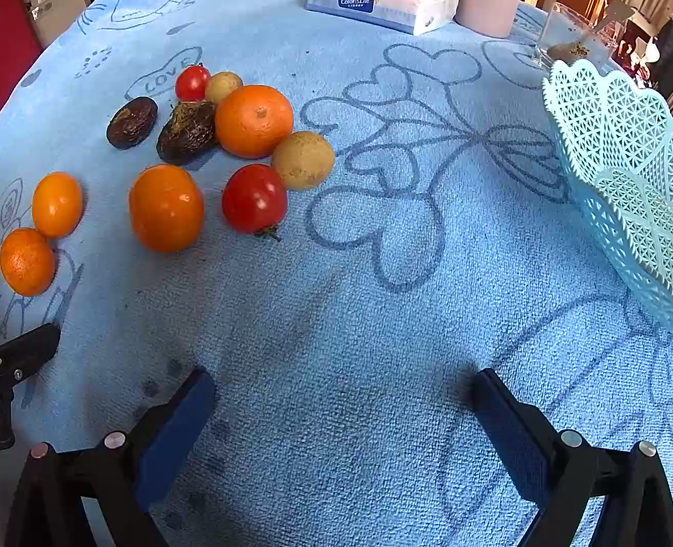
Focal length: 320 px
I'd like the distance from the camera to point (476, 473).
Point (476, 473) sits about 88 mm away.
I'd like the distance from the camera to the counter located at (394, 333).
The counter located at (394, 333) sits about 111 mm away.
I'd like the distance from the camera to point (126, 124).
Point (126, 124) sits about 145 mm away.
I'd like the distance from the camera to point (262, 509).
Point (262, 509) sits about 83 mm away.
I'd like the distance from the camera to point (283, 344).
Point (283, 344) sits about 109 mm away.
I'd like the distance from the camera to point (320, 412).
Point (320, 412) sits about 100 mm away.
